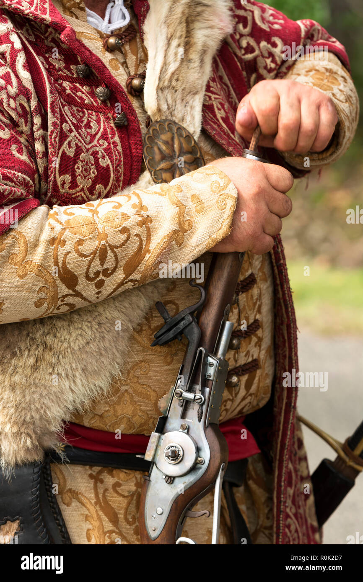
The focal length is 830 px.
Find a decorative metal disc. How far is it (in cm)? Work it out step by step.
Position in the image: (170, 151)
Edges: (154, 122), (183, 175)
Size in pixels = sqrt((183 - 154)^2 + (175 - 122)^2) = 60 px
Physical size: about 7.0 cm
Distance = focal length * physical size / size in pixels = 830 * 7.0 / 60 = 96.8 cm
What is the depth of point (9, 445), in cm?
90.9
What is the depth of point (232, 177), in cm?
91.1
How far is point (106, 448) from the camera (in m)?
0.973
